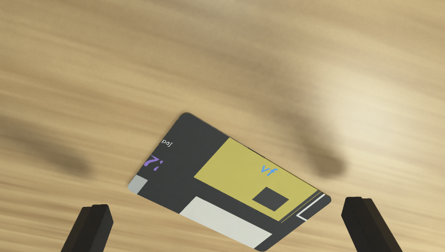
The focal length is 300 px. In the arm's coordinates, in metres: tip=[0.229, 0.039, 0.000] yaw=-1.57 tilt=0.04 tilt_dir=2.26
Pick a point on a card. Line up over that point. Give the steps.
Card: at (225, 185)
Going straight down, the gripper lands at: (227, 185)
Error right in the picture ≈ 0.000 m
Error up in the picture ≈ 0.000 m
Picture right, in the arm's axes = (cos(yaw), sin(yaw)) = (cos(-1.57), sin(-1.57)) = (0.001, -1.000)
Picture up, in the arm's axes = (-sin(yaw), cos(yaw)) = (1.000, 0.001)
Move = error right * picture right + error up * picture up = 0.000 * (0.001, -1.000) + 0.000 * (1.000, 0.001) = (0.000, 0.000) m
Goal = tip + move = (0.229, 0.039) + (0.000, 0.000) = (0.229, 0.039) m
Length of the move = sqrt(0.000^2 + 0.000^2) = 0.000 m
Lined up already (within 0.02 m)? 0.000 < 0.02, so yes
